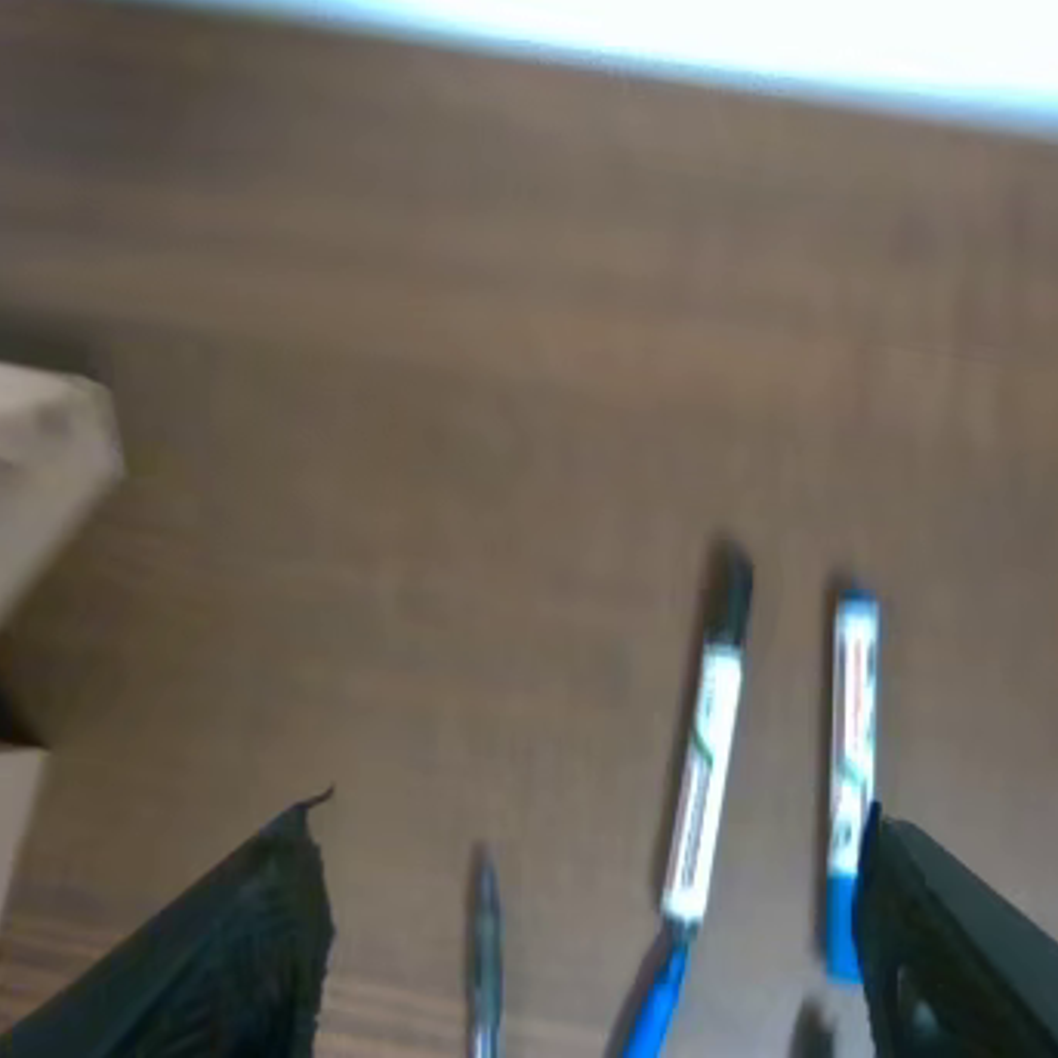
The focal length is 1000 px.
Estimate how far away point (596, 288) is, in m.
0.419
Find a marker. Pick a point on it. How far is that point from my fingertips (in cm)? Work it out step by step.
Where the fingertips would meet: at (593, 867), depth ≈ 9.5 cm
Marker: at (855, 624), depth ≈ 38.0 cm
Ahead = object depth − fingertip depth = 38.0 − 9.5 = 28.5 cm
Right of the fingertips ≈ 9.9 cm
Down from the fingertips ≈ 1.3 cm
Distance = √(ahead² + right² + down²) = √(28.5² + 9.9² + 1.3²) = 30.2 cm
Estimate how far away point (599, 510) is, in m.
0.400
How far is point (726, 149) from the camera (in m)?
0.433
